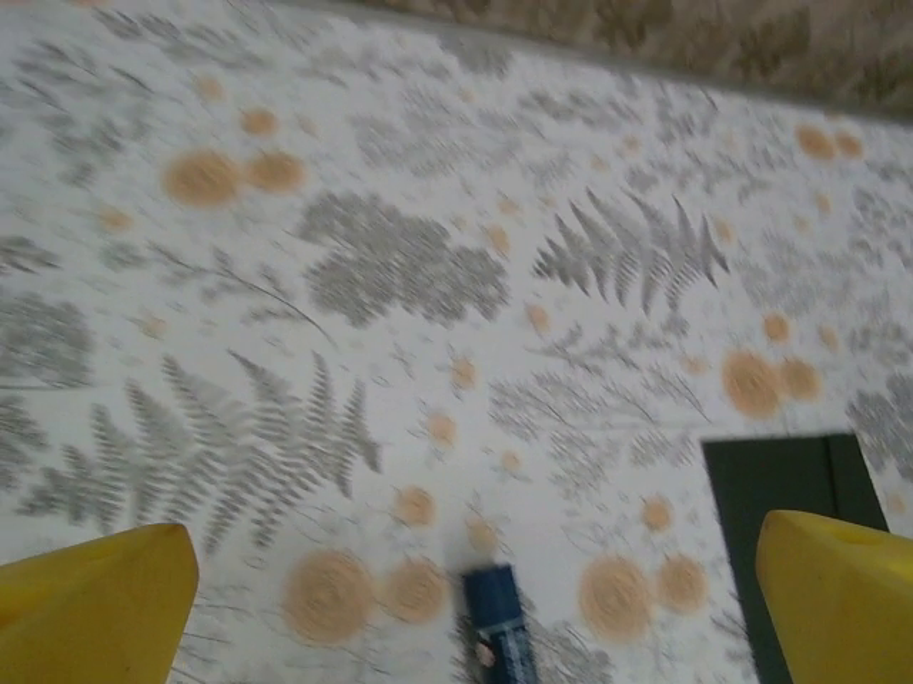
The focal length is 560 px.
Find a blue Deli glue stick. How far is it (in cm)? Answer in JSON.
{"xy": [492, 599], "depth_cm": 25.2}
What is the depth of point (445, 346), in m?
0.320
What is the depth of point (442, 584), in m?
0.271
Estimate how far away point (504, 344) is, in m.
0.331
